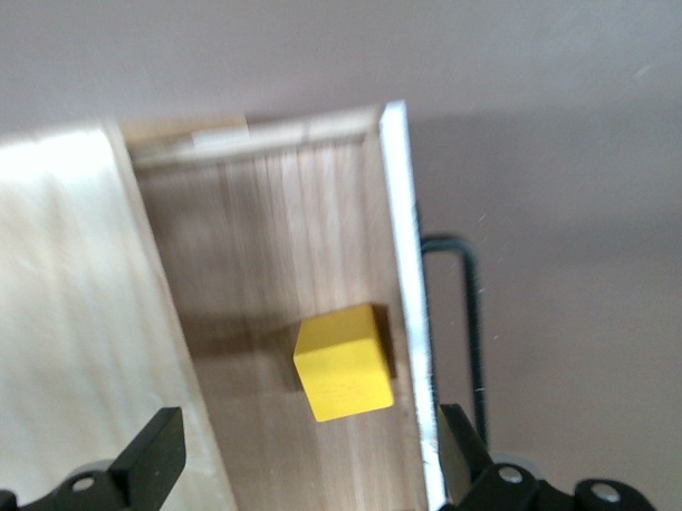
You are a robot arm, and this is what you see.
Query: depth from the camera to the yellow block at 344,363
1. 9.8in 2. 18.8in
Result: 1.
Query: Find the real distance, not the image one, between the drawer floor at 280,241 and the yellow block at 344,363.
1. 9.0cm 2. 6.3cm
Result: 1.
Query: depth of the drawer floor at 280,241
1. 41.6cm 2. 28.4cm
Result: 2.
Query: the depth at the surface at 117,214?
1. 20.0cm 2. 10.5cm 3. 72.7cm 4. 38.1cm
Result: 1.
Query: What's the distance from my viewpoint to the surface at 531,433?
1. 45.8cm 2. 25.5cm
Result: 1.
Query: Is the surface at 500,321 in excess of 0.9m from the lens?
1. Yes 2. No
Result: 2.
